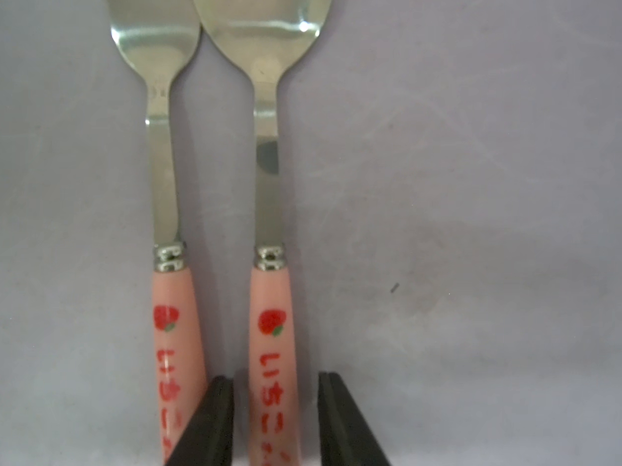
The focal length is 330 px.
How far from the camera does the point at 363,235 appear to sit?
96mm

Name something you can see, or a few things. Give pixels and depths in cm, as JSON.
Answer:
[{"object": "matching fork", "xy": [164, 182], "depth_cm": 8.6}, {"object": "spoon", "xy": [268, 204], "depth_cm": 8.9}, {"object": "lavender tray", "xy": [527, 173], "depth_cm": 9.6}]

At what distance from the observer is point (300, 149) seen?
0.088m

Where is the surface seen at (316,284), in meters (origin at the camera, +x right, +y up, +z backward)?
(0.001, -0.013, -0.098)

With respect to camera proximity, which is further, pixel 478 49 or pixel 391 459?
pixel 391 459

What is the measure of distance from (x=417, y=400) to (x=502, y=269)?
4.4 cm

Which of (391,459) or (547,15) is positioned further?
(391,459)

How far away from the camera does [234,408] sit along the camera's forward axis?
10.3 cm

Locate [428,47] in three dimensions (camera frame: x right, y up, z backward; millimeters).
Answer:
(30, 45, -86)

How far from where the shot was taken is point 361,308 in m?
0.100

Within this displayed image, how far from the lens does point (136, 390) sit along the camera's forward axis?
100 mm

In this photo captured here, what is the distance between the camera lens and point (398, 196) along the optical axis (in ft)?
0.309

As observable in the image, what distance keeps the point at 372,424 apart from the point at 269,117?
0.091 m

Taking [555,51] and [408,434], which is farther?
[408,434]

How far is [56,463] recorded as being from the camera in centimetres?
10.2

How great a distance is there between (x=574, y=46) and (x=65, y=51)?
13.1 cm

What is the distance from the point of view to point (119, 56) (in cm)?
7.8

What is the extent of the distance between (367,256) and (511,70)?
5.9 cm
